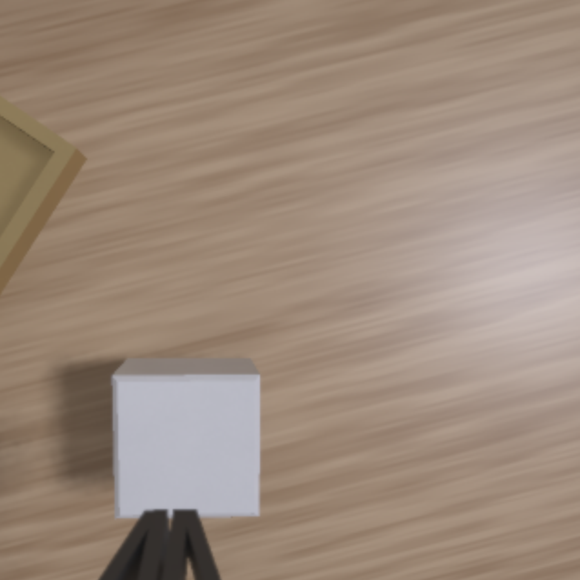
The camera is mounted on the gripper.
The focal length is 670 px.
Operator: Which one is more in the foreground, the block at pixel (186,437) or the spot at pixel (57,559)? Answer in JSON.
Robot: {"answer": "block at pixel (186,437)"}
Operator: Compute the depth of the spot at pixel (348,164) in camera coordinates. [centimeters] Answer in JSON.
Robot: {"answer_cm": 16.2}
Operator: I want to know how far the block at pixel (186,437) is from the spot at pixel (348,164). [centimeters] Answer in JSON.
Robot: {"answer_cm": 7.4}
